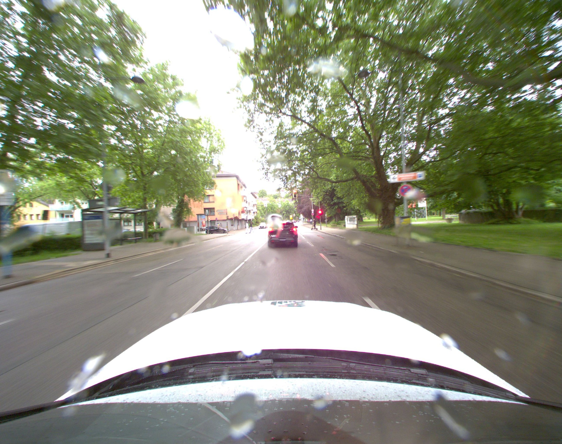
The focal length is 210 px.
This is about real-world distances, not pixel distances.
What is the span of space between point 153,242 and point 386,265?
1876 cm

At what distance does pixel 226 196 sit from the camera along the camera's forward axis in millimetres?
45392

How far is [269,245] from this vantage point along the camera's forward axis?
497 inches

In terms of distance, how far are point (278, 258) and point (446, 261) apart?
585 centimetres

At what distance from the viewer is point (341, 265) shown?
7.26 metres

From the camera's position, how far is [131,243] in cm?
1780

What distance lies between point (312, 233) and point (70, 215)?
5364 cm

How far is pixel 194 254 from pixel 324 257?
675 centimetres

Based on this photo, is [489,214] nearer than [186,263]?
No

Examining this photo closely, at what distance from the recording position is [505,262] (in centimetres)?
625

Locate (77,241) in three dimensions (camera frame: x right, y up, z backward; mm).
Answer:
(-14556, -1448, -14759)

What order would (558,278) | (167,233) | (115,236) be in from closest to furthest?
(558,278)
(115,236)
(167,233)

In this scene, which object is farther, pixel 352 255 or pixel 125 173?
pixel 125 173

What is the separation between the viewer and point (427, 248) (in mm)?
9714

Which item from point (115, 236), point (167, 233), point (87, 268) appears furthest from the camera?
point (167, 233)

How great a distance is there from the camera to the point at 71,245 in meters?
14.5

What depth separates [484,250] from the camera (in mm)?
8191

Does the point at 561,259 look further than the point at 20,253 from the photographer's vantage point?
No

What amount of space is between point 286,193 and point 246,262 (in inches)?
622

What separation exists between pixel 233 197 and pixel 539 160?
1660 inches

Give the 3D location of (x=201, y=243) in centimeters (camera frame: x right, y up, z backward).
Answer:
(-714, -194, -1803)

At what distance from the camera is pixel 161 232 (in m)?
24.4

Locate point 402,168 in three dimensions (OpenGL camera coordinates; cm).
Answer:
(1155, 501, -2062)
